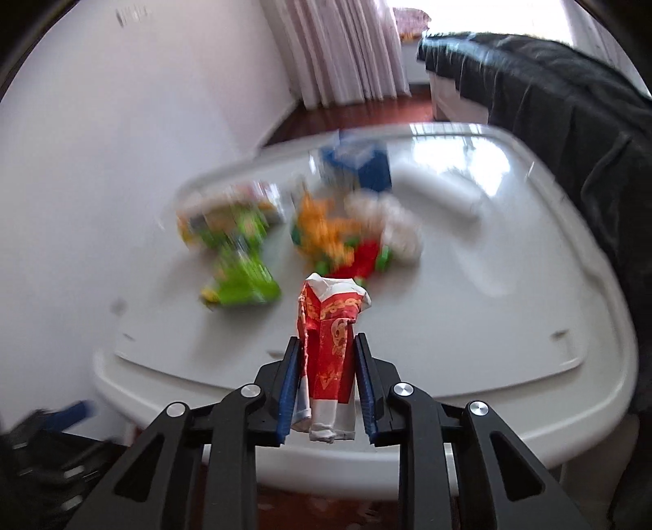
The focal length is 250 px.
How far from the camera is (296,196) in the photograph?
0.296 m

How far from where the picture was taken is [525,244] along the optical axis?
17.8cm

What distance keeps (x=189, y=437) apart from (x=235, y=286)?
139 millimetres

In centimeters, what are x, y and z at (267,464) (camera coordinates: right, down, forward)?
(-4.1, 12.1, 13.0)

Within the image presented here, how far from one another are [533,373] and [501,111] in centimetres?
50.9

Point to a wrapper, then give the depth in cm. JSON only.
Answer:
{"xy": [330, 326], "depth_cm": 10.8}

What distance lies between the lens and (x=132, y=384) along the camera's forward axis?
19.7 cm

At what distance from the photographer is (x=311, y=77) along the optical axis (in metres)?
1.400

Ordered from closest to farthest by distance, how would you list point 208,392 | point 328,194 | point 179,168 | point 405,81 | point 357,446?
point 357,446
point 208,392
point 328,194
point 179,168
point 405,81

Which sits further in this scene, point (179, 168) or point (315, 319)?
point (179, 168)

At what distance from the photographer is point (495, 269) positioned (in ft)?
0.576

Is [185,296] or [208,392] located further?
[185,296]

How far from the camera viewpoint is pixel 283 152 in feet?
1.240

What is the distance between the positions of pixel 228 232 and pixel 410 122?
136.9cm

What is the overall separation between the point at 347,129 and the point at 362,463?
1510 millimetres

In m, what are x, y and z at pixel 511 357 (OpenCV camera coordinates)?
(0.126, 0.052, 0.134)

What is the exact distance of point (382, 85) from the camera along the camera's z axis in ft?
4.598

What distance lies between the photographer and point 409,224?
0.190 metres
